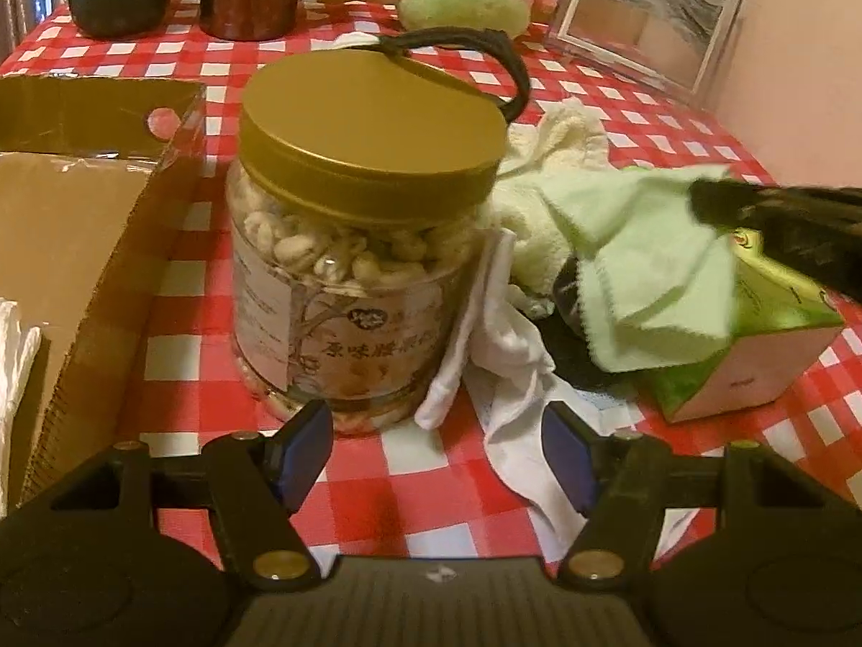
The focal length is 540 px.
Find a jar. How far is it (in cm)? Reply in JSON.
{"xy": [359, 181], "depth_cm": 14.5}
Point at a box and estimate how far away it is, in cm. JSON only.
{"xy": [31, 190], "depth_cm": 27.8}
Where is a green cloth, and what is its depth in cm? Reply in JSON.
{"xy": [647, 320], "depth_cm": 20.5}
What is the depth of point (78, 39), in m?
0.441
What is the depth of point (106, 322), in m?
0.182
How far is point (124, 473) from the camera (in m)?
0.074
